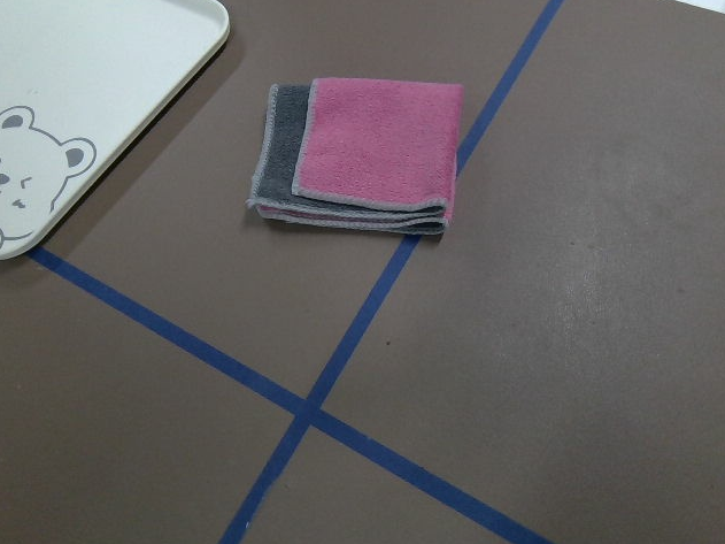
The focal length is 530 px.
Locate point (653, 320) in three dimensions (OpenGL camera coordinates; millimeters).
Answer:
(166, -27, -301)

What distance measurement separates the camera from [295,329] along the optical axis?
31.9 cm

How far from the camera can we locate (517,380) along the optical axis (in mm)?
295

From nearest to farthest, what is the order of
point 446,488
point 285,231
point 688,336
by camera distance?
point 446,488, point 688,336, point 285,231

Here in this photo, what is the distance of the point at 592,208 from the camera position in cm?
33.4

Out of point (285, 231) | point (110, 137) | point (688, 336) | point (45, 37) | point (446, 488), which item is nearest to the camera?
point (446, 488)

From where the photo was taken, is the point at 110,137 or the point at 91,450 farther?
the point at 110,137

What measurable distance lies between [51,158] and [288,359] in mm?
244

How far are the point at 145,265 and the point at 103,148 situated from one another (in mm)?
107

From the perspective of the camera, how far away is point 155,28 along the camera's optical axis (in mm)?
440

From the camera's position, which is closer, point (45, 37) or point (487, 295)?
point (487, 295)

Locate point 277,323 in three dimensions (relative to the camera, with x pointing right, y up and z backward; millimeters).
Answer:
(-52, -31, -322)

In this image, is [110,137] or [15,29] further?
[15,29]

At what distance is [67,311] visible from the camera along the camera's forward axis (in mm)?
339

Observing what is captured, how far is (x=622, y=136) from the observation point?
1.164 ft

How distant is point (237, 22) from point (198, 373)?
29.2 centimetres

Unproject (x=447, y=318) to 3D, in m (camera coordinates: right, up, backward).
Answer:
(0.050, -0.027, -0.314)

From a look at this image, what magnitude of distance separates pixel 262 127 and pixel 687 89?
30.0 centimetres

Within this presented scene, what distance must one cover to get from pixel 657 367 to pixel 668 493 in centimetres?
6.5

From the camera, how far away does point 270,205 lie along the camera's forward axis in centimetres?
33.8

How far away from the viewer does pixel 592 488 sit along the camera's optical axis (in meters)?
0.269

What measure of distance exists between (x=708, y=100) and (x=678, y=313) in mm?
162

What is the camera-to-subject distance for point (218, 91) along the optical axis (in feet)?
1.333
